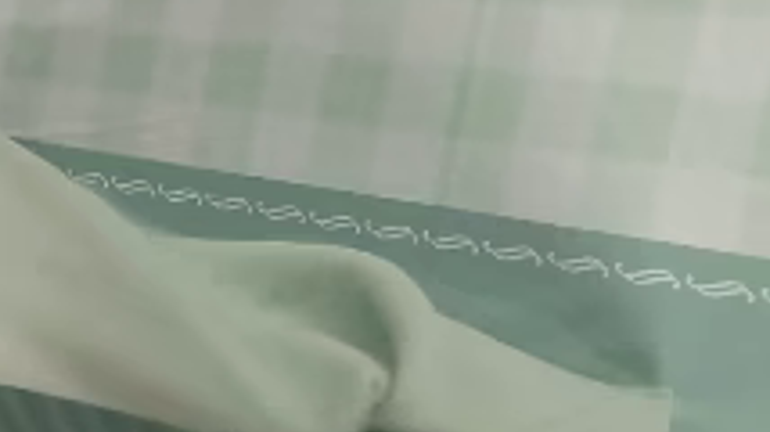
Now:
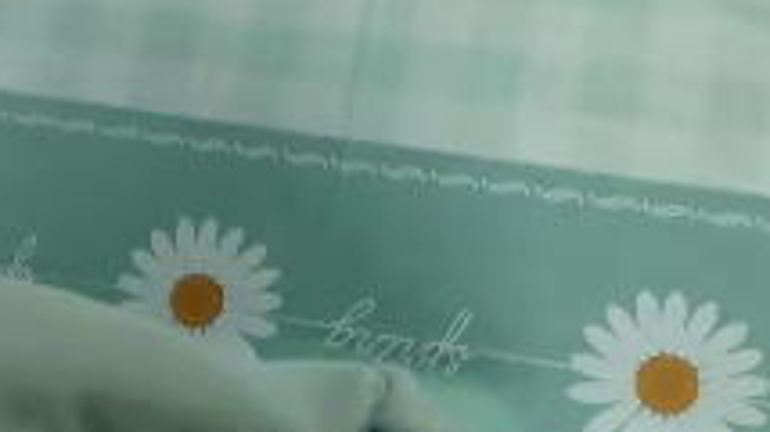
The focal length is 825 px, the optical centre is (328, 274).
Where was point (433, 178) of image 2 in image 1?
[550, 260]
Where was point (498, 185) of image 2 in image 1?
[640, 272]
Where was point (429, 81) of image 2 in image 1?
[551, 132]
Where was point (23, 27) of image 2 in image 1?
[80, 72]
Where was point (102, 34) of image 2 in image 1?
[163, 78]
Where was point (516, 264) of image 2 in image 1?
[662, 379]
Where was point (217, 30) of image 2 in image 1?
[291, 71]
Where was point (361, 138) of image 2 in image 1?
[462, 206]
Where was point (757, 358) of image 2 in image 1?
out of view
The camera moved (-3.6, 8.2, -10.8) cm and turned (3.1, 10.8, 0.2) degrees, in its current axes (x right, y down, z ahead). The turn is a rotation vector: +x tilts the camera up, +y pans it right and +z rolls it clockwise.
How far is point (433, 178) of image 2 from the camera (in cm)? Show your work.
Match in image 1: (550, 260)
Lens distortion: small
Without the rotation = (550, 260) rotated by (-3.1, -10.8, -0.2) degrees = (390, 304)
Shift in y = 304 - 178 = 126 px
Pixels from centre = 304 - 274 = 30 px
Depth = (focal length × move down - pixels from centre × move ahead) / shift = (825 × 8.2 - 30 × (-10.8)) / 126 = (6765 - (-324)) / 126 = 7089 / 126 = 56.3 cm
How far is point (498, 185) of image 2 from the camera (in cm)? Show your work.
Match in image 1: (640, 272)
Lens distortion: small
Without the rotation = (640, 272) rotated by (-3.1, -10.8, -0.2) degrees = (473, 315)
Shift in y = 315 - 185 = 130 px
Pixels from centre = 315 - 274 = 41 px
Depth = (focal length × move down - pixels from centre × move ahead) / shift = (825 × 8.2 - 41 × (-10.8)) / 130 = (6765 - (-442.8)) / 130 = 7207.8 / 130 = 55.4 cm
